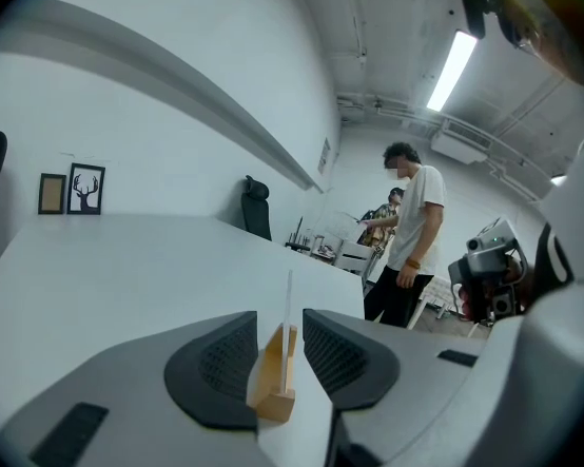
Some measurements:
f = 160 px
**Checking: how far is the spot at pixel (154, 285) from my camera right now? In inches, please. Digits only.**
9.2

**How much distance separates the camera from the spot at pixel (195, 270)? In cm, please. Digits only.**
34.3

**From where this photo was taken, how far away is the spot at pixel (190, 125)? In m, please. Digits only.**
0.660

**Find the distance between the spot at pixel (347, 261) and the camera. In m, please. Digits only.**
1.209

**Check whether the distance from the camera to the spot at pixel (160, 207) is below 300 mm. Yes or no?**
No.

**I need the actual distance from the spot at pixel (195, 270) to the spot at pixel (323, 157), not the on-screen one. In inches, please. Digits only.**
95.3

